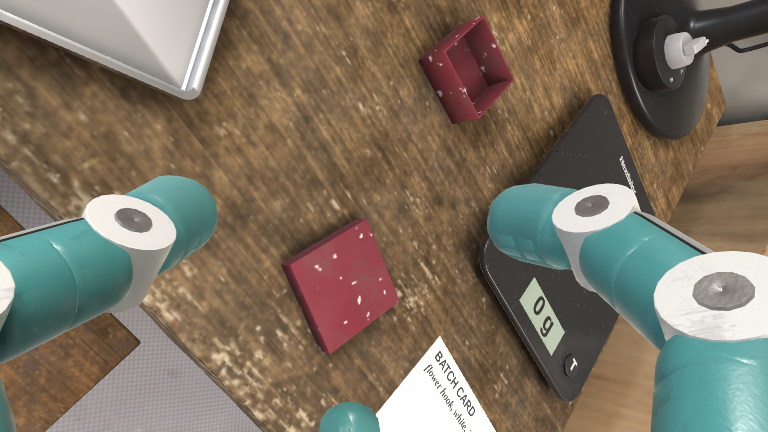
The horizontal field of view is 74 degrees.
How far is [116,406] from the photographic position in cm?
86.4

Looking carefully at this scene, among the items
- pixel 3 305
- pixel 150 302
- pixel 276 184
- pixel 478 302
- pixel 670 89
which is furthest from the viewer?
pixel 670 89

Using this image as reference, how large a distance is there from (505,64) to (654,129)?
0.837 feet

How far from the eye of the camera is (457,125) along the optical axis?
1.175ft

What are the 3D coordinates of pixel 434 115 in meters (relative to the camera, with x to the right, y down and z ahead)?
(0.034, -0.067, 0.344)

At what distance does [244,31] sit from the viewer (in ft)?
0.858

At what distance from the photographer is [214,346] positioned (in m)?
0.249

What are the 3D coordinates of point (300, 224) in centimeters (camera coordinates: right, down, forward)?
(-4.5, 0.5, 28.0)

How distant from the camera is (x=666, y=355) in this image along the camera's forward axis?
0.069 metres

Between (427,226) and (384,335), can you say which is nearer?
(384,335)

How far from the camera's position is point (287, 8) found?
0.909 ft

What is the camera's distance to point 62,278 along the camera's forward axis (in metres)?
0.077

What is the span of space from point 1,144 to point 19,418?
1.163ft

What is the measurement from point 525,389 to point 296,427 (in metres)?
0.202

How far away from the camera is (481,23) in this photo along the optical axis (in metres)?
0.345

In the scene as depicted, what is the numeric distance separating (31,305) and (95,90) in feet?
0.581

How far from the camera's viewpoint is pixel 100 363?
479mm

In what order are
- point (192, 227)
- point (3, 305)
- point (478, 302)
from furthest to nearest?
point (478, 302) > point (192, 227) > point (3, 305)

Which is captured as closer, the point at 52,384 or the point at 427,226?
the point at 427,226

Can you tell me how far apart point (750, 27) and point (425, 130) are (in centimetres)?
36.5

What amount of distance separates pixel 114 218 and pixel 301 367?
0.203m

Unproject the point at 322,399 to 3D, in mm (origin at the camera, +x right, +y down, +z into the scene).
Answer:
(-34, 102, 286)

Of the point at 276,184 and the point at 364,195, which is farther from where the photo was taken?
the point at 364,195
